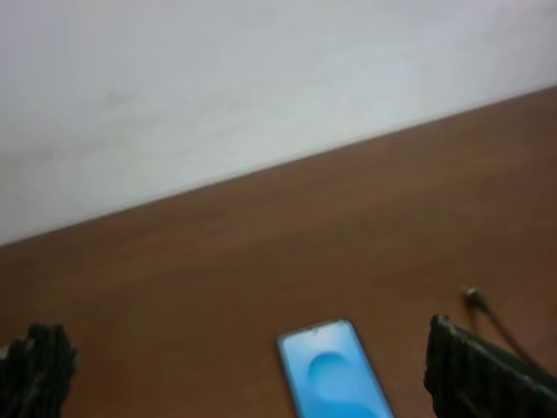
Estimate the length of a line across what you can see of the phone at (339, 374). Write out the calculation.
Actual span ≈ 7.4 cm
Edge pixels: (292, 389), (369, 366)
Span in the image = √((369 - 292)² + (389 - 366)²) = 80 px
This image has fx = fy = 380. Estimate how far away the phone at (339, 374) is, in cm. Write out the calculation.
Distance = focal length · actual span / span in the image = 380 · 7.4 / 80 = 35.1 cm
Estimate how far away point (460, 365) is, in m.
0.082
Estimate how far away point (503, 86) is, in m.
0.620
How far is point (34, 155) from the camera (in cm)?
50.8
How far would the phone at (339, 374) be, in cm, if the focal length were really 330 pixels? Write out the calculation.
Distance = focal length · actual span / span in the image = 330 · 7.4 / 80 = 30.5 cm
